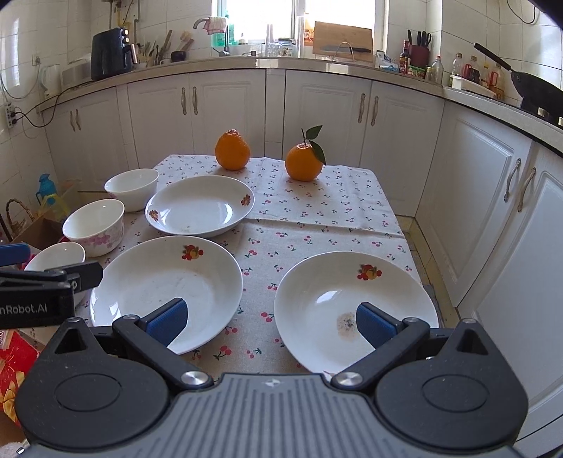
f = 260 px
How much further away from here is the surface at (68, 162) than the surface at (119, 91)? Round it. Don't use digits. Answer: thirty-one centimetres
Tell me the distance between the camera and the surface at (87, 346). Round it. Don't use digits. Answer: six centimetres
Estimate, in the real 3D scene, the distance from the surface at (319, 267) to the surface at (68, 162). Round it. Don't use digits. Answer: one hundred ninety-four centimetres
Can you tell how far the surface at (415, 106) is from the camera? Round it. Don't use digits. Answer: ninety-six centimetres
What's the camera's distance to the surface at (87, 104)? Round it. Don't use digits. Answer: one hundred twelve centimetres
As seen in the photo, which lies farther from the camera: the surface at (111, 349) or the surface at (319, 267)? Answer: the surface at (319, 267)
